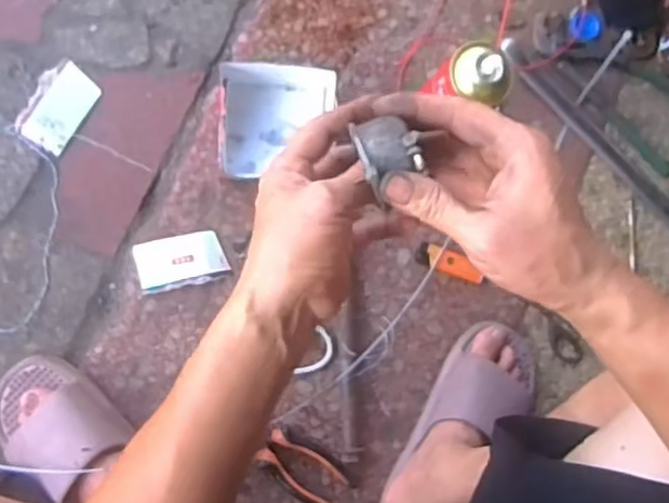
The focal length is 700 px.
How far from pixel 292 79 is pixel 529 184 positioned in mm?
464

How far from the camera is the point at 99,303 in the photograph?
2.463ft

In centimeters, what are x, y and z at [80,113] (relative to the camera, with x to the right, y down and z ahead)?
(-27.5, -14.7, 77.6)

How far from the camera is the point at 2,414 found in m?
0.691

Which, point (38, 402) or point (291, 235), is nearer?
point (291, 235)

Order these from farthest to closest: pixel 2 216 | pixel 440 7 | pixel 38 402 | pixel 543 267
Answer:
pixel 440 7 > pixel 2 216 > pixel 38 402 > pixel 543 267

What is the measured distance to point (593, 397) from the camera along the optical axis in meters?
0.525

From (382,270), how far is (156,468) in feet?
1.524

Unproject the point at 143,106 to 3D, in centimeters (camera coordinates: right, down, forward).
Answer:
(-20.9, -15.6, 78.4)

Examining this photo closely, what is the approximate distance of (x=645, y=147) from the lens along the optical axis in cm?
86.8

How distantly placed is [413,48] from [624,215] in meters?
0.319

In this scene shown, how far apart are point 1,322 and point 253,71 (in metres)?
0.375

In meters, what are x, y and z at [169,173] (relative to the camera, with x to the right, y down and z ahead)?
(-0.180, -0.082, 0.773)

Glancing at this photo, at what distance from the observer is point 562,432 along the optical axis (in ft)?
1.654

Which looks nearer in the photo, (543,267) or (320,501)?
(543,267)

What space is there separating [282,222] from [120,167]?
0.432 metres

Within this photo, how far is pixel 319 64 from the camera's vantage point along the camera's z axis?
2.641ft

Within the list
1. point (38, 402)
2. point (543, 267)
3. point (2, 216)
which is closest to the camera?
point (543, 267)

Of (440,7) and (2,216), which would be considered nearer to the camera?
(2,216)

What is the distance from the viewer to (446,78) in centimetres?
67.3

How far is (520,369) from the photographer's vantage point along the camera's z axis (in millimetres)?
773

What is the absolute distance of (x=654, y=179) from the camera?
0.864m

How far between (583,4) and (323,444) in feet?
1.961
